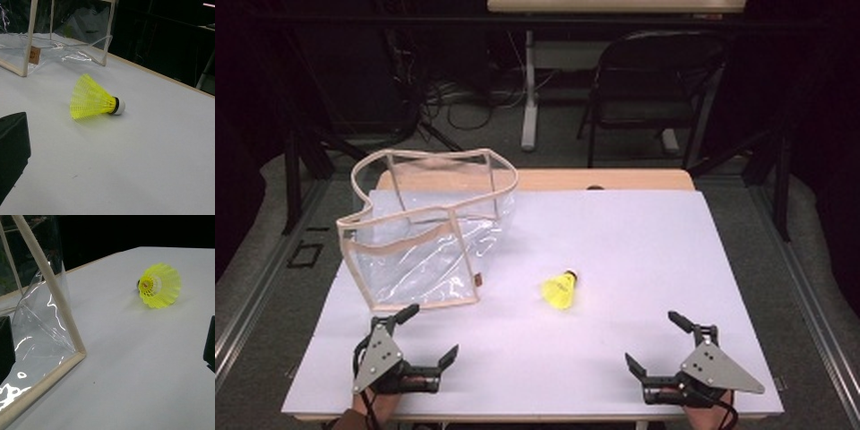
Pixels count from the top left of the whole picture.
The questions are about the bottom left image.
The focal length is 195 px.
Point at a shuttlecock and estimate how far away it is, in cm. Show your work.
Location: (159, 285)
Edge pixels: (139, 292), (180, 278)
Span in the image = sqrt((180 - 139)^2 + (292 - 278)^2) = 43 px
Actual span ≈ 6.2 cm
Distance = focal length * actual span / span in the image = 195 * 6.2 / 43 = 28.1 cm
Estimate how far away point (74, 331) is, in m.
0.211
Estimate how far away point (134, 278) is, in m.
0.422
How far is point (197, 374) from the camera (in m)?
0.173
